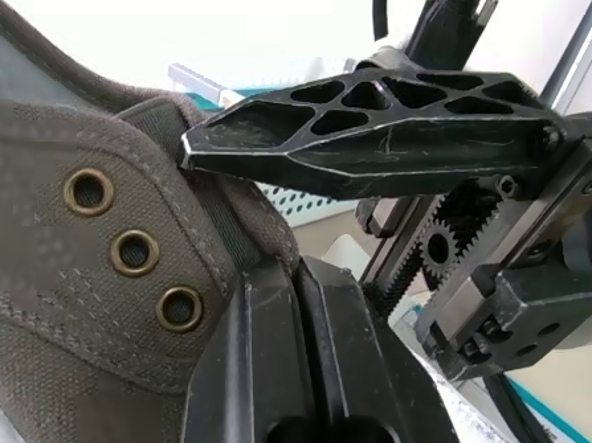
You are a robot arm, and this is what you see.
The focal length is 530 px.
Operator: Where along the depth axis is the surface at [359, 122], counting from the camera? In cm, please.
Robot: about 10.1 centimeters
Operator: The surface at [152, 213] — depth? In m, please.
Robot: about 0.089 meters
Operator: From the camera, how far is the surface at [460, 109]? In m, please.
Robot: about 0.110 meters
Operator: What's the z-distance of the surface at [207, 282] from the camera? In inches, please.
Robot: about 3.6 inches
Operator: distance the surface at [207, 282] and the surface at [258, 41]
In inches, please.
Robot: about 23.0 inches
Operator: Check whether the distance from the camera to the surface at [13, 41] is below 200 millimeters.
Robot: yes
